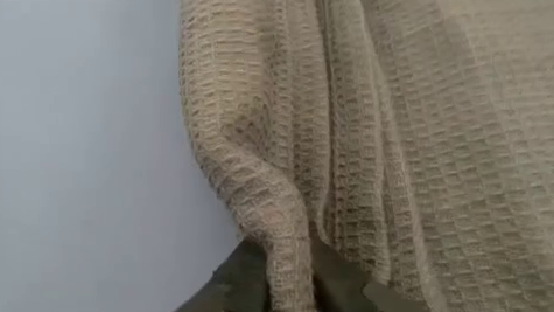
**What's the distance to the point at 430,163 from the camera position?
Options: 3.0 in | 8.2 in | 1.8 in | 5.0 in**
5.0 in

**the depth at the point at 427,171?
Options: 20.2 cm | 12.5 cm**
12.5 cm

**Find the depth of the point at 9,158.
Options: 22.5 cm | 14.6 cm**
14.6 cm

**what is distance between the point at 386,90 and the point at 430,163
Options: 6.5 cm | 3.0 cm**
3.0 cm

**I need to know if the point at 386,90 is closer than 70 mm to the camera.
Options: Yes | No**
No

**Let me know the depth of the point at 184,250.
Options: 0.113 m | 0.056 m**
0.113 m

